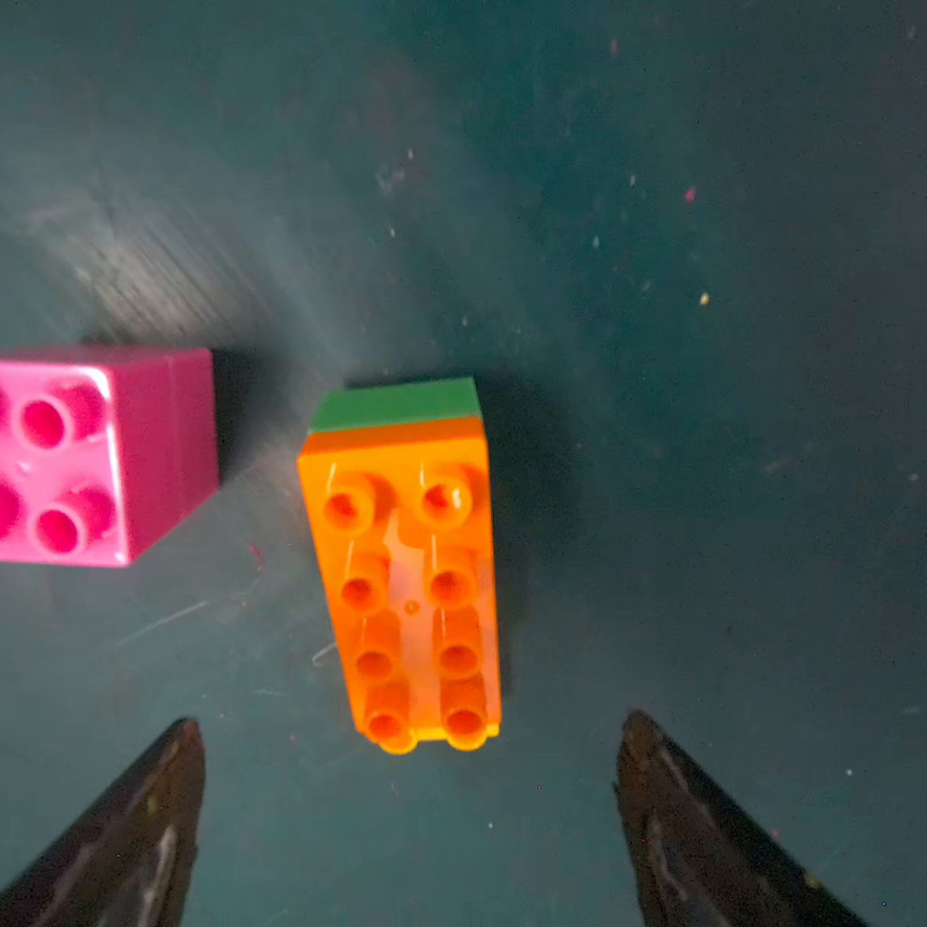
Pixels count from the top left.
1. To come in line with the gripper, should the pink block at (x=69, y=439) be moved right or left in this photo? Format: JSON
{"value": "right"}
2. If the green brick at (x=435, y=400) were picked up and set down at the pink block at (x=69, y=439), which way would it have moved across the image: left or right? Format: JSON
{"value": "left"}
3. is the orange brick at (x=398, y=480) farther than 1 in from the gripper fingertips, measured straight-line? Format: JSON
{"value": true}
